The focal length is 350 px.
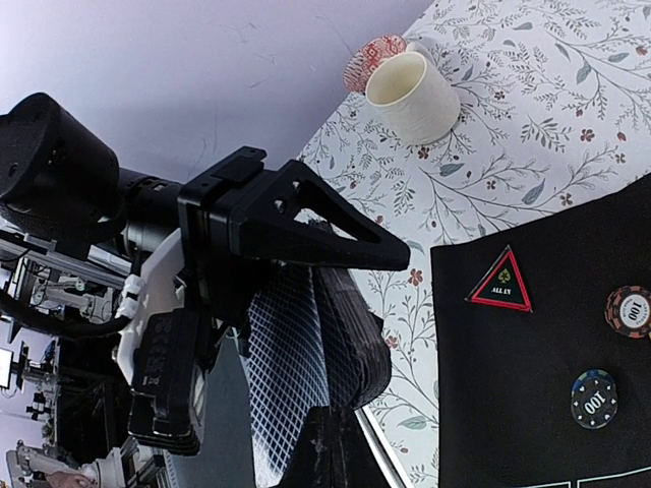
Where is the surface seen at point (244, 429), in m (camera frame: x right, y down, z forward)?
(-0.129, 0.293, 0.477)

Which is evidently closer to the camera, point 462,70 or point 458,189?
point 458,189

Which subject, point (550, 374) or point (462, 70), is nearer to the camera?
point (550, 374)

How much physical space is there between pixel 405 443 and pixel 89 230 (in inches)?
13.32

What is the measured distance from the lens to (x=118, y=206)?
16.4 cm

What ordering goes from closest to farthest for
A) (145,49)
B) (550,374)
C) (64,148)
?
(64,148) → (550,374) → (145,49)

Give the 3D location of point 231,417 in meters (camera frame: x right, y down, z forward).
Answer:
(-0.159, 0.290, 0.509)

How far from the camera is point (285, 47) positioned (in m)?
0.55

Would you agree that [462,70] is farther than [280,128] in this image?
No

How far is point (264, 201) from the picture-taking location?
5.66 inches

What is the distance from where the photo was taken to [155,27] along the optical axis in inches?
17.21

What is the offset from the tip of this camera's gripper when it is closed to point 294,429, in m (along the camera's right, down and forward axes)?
(-0.015, 0.023, 0.031)

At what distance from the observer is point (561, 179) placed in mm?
292

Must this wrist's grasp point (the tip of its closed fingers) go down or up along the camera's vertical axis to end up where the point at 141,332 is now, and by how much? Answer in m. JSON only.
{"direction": "up", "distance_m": 0.017}

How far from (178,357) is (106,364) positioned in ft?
13.41

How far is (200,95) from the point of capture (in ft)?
1.79

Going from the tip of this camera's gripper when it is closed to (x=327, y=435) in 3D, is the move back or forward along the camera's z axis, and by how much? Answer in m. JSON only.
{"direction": "back", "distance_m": 0.019}

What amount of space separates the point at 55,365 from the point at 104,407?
2.200 feet

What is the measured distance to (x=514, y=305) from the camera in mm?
288

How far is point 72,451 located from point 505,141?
12.257ft

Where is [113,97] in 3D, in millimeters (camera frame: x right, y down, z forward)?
(-365, -247, 479)

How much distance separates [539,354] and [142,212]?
12.67 inches

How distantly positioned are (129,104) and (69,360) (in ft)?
12.06

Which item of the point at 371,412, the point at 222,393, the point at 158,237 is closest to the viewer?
the point at 158,237

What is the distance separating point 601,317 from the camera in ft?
0.75

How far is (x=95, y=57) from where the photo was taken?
422 millimetres

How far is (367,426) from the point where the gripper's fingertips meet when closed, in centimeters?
30.2
